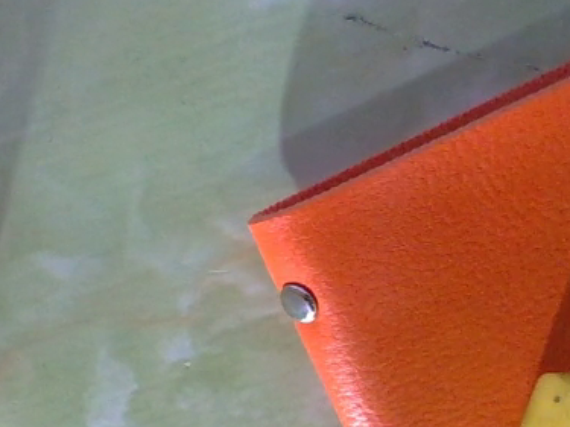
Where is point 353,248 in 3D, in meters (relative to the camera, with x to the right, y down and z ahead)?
(0.010, 0.005, 0.090)

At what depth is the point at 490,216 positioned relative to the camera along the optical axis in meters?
0.091

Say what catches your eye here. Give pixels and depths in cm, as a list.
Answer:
- card holder [471, 300]: 9.2 cm

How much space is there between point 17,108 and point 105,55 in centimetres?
1.7

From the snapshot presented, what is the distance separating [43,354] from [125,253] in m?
0.023

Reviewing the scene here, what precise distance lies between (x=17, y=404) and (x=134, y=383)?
20 mm

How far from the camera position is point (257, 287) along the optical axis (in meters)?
0.102

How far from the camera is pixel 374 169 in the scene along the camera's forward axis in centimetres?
8.9

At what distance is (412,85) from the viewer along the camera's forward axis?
0.100 metres

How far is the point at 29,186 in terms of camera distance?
0.095m

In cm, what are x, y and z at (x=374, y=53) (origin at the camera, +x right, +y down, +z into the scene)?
(1.5, -2.6, 9.9)

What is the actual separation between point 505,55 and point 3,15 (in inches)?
3.26

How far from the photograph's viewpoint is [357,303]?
0.298 feet

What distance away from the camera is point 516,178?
9.0cm

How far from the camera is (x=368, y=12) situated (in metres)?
0.098
